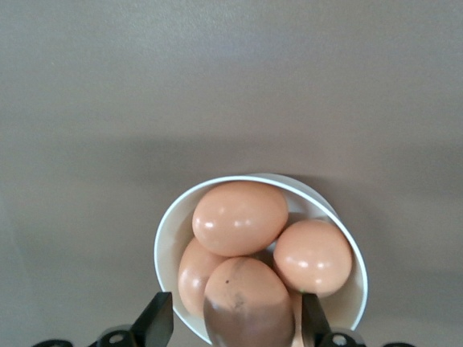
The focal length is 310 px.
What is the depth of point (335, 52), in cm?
16.4
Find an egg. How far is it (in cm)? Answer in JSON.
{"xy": [247, 312], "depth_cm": 13.8}
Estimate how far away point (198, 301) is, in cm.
17.8
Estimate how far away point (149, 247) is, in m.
0.244
